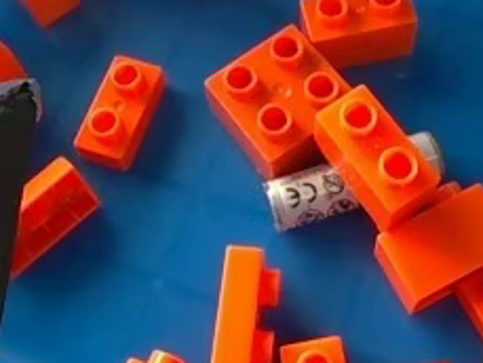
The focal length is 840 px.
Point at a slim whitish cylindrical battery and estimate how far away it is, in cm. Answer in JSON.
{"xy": [317, 193], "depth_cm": 20.1}
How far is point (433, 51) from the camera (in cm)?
23.4
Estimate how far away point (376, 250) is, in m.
0.20
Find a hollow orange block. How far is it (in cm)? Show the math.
Position in the image: (129, 96)
Opposite edges: (99, 161), (144, 63)
Apparent span = sqrt((144 - 99)^2 + (161 - 63)^2) = 108 px
Real span ≈ 2.8 cm
Depth = focal length * real span / apparent span = 840 * 2.8 / 108 = 21.8 cm
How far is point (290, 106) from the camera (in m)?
0.21
